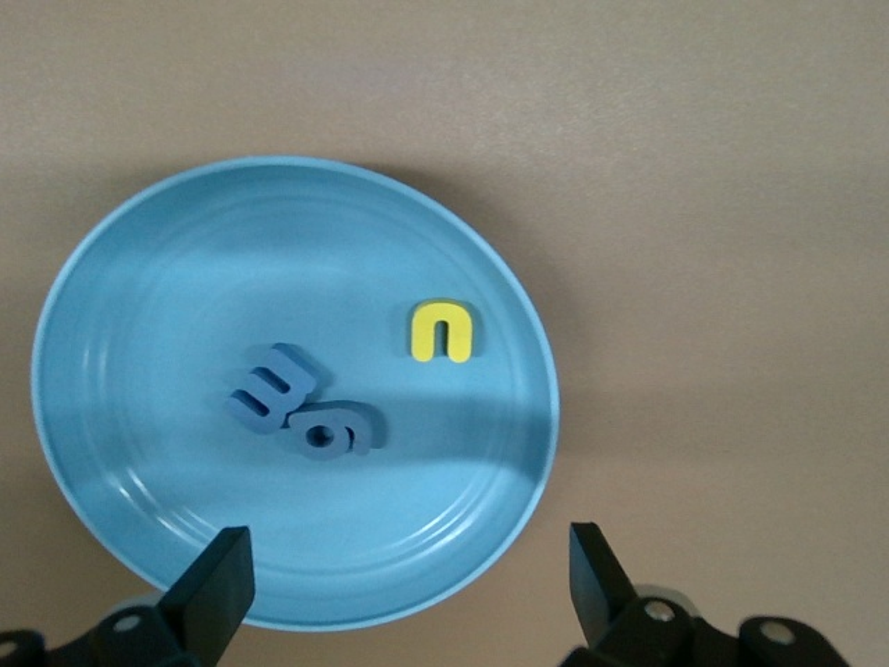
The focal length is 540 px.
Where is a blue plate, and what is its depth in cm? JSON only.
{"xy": [236, 257], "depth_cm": 20.4}
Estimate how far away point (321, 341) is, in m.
0.22
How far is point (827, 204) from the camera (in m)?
0.21
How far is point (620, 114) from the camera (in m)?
0.20
